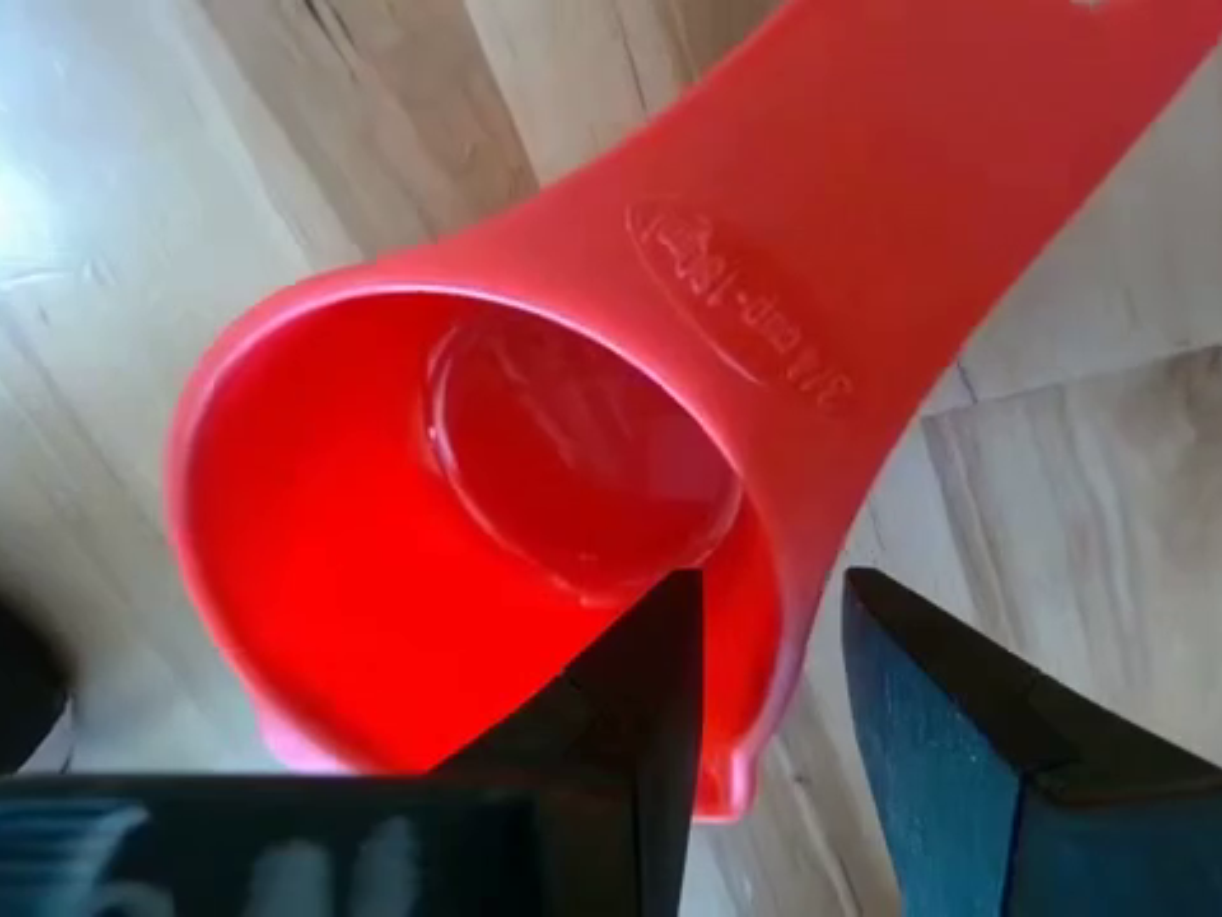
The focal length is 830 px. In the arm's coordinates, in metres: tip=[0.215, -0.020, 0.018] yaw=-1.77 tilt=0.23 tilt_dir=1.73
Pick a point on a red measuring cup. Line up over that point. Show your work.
Red measuring cup: at (576, 403)
Going straight down, the gripper lands at: (784, 610)
Offset right in the picture ≈ -0.037 m
Offset up in the picture ≈ 0.017 m
Picture right, in the arm's axes = (cos(yaw), sin(yaw)) = (cos(-1.77), sin(-1.77)) = (-0.198, -0.980)
Picture up, in the arm's axes = (-sin(yaw), cos(yaw)) = (0.980, -0.198)
Move = offset right * picture right + offset up * picture up = -0.037 * (-0.198, -0.980) + 0.017 * (0.980, -0.198) = (0.024, 0.033) m
New position = tip + move = (0.215, -0.020) + (0.024, 0.033) = (0.239, 0.013) m
Distance to move = sqrt(0.024^2 + 0.033^2) = 0.041 m
Lined up to begin with (within 0.02 m)? 0.041 >= 0.02, so no
